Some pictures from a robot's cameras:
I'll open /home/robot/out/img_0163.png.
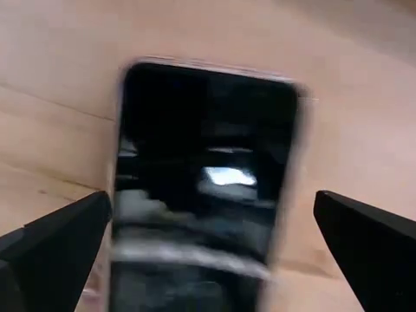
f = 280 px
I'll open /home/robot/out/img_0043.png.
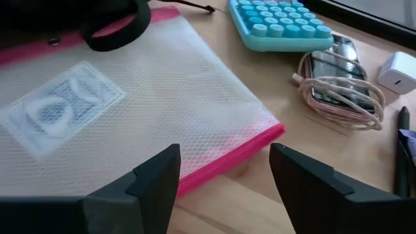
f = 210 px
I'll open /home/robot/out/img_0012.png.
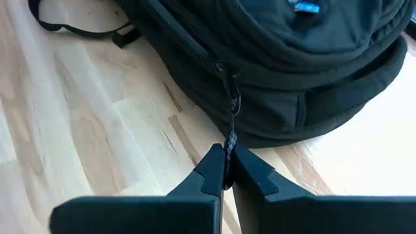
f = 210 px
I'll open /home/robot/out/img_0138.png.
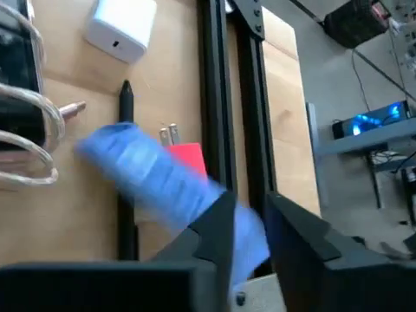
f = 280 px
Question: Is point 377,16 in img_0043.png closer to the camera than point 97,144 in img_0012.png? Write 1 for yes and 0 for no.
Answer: 0

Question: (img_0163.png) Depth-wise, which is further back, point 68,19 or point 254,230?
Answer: Point 254,230

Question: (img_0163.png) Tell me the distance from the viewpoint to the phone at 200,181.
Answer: 0.123 m

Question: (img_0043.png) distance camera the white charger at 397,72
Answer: 0.263 m

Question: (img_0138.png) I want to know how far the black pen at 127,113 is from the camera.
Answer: 0.200 m

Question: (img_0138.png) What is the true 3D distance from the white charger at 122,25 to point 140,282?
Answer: 0.193 m

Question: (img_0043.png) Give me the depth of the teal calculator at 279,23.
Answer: 0.255 m

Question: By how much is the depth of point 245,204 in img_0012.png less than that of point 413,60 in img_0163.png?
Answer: 0.057 m

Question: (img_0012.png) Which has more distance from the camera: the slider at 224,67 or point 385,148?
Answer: Point 385,148

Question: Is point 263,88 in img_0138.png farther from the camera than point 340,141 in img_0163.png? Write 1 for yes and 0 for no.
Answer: 1

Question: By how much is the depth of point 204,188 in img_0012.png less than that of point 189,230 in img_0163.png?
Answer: 0.067 m

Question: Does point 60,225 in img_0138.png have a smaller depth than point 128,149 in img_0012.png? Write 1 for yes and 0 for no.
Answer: 1

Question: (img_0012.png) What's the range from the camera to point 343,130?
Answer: 0.269 m

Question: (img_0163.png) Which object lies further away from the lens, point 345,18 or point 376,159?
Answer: Point 376,159

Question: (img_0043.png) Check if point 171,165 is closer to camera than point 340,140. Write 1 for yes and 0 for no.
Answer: 1

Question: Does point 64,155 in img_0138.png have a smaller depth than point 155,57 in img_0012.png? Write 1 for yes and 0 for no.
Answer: 1

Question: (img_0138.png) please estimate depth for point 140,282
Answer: 0.035 m

